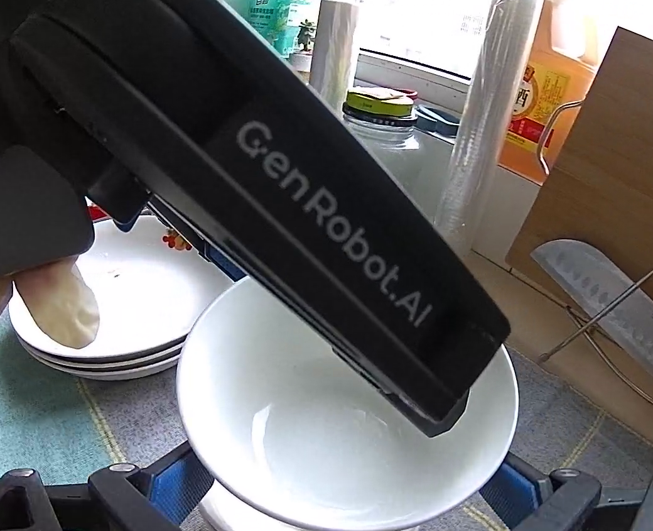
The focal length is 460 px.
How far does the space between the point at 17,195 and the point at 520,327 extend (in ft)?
1.37

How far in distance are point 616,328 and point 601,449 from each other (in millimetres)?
98

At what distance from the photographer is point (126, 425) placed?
0.876 ft

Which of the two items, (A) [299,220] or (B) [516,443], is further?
(B) [516,443]

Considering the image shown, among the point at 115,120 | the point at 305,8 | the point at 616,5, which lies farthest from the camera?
the point at 305,8

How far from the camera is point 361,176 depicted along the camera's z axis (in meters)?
0.05

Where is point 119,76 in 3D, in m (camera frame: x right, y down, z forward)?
(-0.023, -0.022, 0.047)

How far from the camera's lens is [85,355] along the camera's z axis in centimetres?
25.7

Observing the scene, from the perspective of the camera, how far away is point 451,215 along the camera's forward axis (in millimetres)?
461

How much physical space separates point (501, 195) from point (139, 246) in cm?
36.9

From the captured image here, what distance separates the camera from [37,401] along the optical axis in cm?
26.8

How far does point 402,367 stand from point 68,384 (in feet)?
0.99

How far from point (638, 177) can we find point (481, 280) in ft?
0.68

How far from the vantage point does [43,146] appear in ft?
0.24

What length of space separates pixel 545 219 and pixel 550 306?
4.82 inches

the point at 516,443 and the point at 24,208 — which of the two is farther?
the point at 516,443

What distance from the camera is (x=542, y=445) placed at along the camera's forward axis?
292mm

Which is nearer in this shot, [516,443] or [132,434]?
[132,434]

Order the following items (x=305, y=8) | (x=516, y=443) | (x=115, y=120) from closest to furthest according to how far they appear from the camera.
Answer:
(x=115, y=120)
(x=516, y=443)
(x=305, y=8)

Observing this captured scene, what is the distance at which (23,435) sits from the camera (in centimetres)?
24.4

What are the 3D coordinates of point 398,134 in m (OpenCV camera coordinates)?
(0.074, -0.140, 0.480)

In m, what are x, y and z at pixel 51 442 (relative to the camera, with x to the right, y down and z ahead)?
(-0.177, 0.104, 0.244)

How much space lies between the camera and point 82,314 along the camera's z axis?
0.336ft
